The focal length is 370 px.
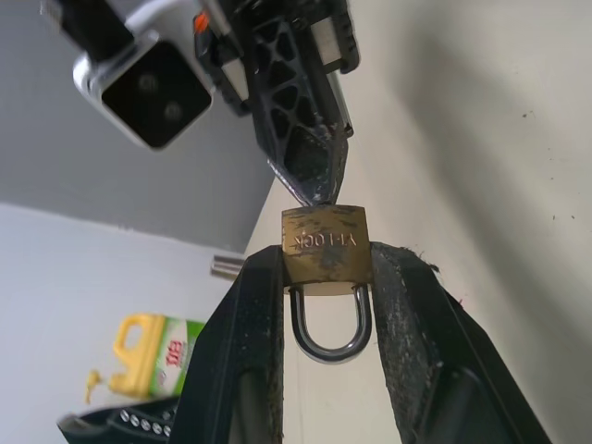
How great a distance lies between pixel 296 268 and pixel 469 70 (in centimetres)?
17.7

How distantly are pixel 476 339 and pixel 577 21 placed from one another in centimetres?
15.5

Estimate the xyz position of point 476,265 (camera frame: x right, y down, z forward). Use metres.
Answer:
(0.086, 0.020, 0.170)

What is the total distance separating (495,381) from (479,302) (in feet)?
0.38

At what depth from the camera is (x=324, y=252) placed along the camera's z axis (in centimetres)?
10.2

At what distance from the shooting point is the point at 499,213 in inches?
6.46

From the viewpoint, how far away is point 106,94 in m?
0.14

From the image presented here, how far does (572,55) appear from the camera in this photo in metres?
0.14

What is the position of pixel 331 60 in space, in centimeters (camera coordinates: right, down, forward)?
(1.3, -5.9, 12.9)

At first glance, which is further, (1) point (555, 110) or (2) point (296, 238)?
(1) point (555, 110)

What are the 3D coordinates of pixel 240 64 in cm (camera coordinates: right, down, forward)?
(-2.0, -6.1, 13.6)

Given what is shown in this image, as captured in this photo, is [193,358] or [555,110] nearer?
[193,358]

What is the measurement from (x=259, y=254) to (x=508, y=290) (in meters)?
0.11

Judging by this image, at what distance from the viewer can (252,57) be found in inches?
5.06

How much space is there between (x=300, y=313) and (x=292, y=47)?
0.287 feet

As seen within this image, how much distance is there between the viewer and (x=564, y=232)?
5.21 inches

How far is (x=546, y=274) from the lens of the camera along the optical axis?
0.446ft

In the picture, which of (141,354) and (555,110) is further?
(141,354)

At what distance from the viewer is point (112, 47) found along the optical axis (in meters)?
0.15

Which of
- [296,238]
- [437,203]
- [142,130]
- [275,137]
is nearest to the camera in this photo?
[296,238]

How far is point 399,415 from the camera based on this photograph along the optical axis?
77mm

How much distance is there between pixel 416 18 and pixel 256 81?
0.714 ft

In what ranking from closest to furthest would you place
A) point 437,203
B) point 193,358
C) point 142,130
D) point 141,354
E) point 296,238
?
point 193,358 < point 296,238 < point 142,130 < point 437,203 < point 141,354
